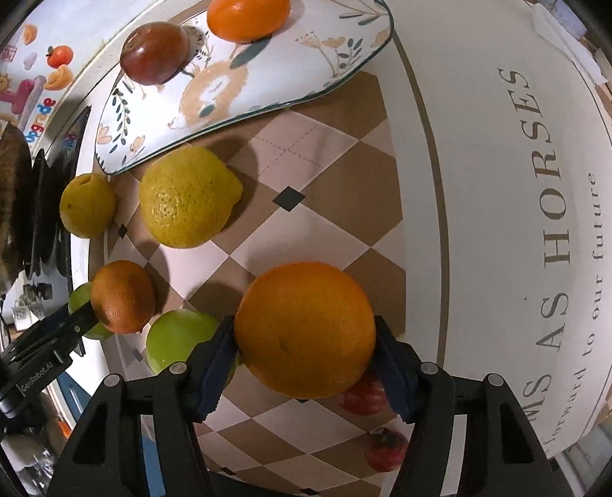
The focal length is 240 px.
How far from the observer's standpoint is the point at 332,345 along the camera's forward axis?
0.079m

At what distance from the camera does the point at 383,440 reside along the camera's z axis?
104 mm

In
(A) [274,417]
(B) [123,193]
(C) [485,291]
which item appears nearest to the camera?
(C) [485,291]

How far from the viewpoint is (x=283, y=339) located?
8.1 cm

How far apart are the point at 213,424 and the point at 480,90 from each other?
31.9cm

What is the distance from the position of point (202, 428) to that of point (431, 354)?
0.649 ft

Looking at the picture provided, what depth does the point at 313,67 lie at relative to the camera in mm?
122

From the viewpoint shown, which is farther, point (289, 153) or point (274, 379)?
point (289, 153)

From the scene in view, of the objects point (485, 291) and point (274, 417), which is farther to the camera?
point (274, 417)

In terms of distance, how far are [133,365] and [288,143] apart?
25.0 centimetres

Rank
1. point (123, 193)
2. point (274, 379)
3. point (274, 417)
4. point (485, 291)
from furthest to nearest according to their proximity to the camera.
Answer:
point (123, 193) → point (274, 417) → point (485, 291) → point (274, 379)

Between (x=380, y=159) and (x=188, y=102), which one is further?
(x=188, y=102)

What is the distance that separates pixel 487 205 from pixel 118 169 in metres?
0.257

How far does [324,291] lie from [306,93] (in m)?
0.100

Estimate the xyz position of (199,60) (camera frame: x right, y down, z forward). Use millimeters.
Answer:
(-92, -165, 149)

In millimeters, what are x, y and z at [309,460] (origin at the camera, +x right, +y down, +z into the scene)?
(3, 160, 133)

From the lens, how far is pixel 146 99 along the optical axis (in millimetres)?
165

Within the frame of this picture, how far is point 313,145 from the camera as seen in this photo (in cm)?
13.1

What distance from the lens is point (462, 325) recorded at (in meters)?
0.110

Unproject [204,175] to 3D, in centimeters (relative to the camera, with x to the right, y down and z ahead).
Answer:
(-4.8, -3.5, 10.5)

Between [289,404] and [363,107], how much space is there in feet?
0.625

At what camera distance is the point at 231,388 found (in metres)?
0.148

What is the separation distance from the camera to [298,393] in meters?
0.085
